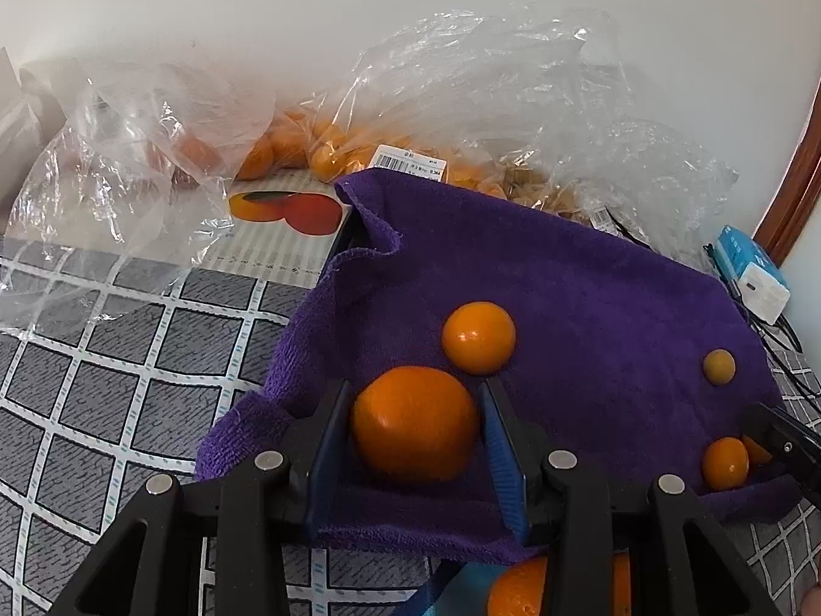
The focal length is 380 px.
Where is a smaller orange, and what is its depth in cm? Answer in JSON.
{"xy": [480, 330], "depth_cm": 16.3}
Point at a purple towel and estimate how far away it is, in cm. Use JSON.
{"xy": [616, 327], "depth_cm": 23.0}
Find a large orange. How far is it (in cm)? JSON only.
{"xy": [415, 421], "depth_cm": 9.8}
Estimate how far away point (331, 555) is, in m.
0.11
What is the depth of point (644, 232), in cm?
29.8
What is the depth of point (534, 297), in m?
0.23
